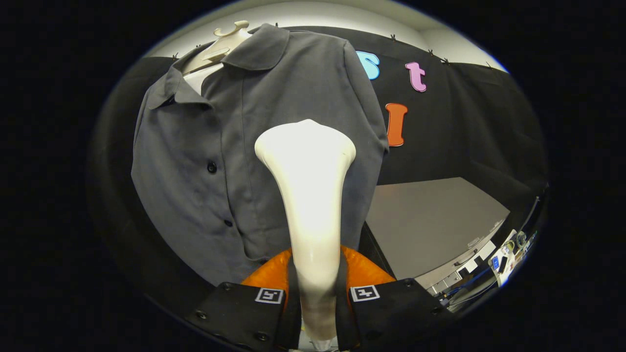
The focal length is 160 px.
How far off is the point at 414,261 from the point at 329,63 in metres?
0.386

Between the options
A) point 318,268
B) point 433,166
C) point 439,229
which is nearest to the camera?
point 318,268

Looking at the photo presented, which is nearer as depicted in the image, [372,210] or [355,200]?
[355,200]

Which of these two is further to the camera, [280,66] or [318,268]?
[280,66]

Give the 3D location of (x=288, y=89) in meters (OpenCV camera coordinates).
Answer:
(-0.040, -0.141, 0.182)

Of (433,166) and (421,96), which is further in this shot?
(433,166)

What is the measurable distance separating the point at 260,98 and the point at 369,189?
21.8cm

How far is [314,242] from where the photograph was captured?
107mm

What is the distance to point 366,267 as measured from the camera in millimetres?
97

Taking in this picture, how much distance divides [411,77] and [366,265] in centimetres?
127.7

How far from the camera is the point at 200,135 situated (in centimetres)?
16.9

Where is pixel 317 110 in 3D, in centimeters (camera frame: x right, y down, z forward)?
(0.0, -10.7, 19.7)

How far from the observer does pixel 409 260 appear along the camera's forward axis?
0.195 metres

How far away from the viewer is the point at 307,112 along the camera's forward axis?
0.197 m

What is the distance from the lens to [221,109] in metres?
0.167

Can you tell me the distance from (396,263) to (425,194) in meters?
0.306

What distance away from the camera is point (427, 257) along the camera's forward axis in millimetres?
191

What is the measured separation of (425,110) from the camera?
0.847 meters

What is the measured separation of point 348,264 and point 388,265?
0.509ft

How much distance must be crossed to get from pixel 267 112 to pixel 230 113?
0.054 meters

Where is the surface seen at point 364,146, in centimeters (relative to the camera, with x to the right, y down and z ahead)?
(6.6, -5.1, 21.0)

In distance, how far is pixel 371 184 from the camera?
0.225 meters

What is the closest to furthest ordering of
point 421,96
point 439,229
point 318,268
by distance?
point 318,268 → point 439,229 → point 421,96
